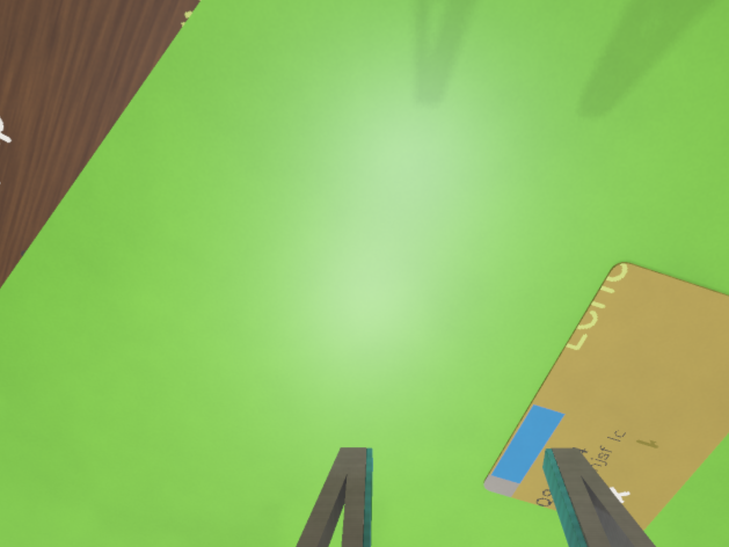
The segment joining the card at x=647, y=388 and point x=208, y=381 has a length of 123 millimeters.
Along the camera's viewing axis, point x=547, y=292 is 143 millimeters out.
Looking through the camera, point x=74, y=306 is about 162 millimeters away.
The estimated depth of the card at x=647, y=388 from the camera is 153 millimeters.
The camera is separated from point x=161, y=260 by 151 millimeters.
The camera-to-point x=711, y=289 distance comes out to 137 millimeters.
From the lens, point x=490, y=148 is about 126 millimeters away.
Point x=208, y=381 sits 170 millimeters from the camera.
